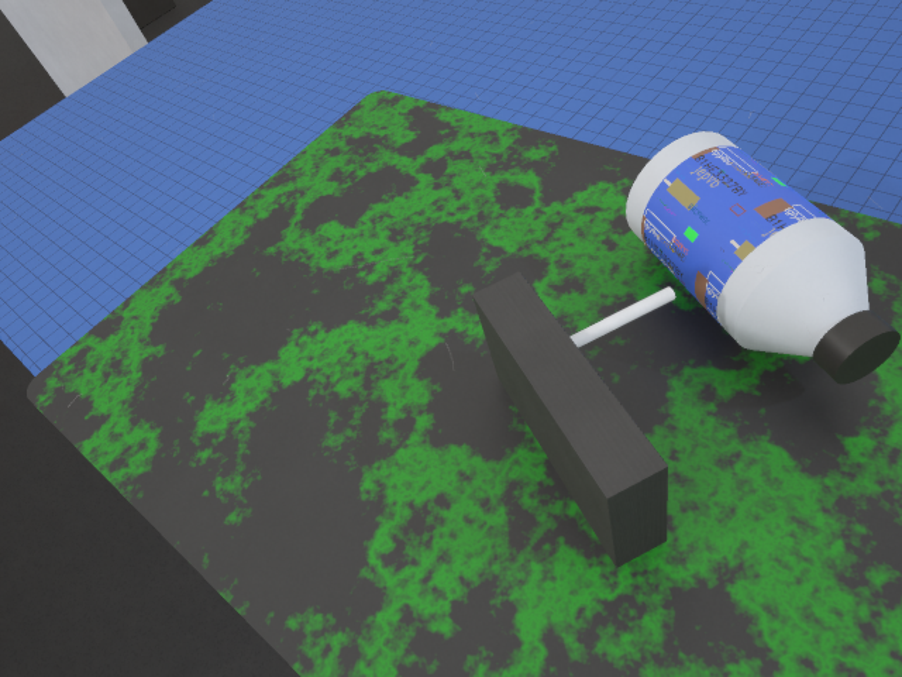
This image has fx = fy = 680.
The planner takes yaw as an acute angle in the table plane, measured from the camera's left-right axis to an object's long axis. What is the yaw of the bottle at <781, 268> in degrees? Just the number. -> 68
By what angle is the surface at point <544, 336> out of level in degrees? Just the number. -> 0
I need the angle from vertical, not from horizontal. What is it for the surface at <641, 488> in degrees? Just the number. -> 1
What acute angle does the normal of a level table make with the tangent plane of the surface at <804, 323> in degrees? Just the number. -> 27
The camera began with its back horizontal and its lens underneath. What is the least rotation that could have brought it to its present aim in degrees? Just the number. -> 41
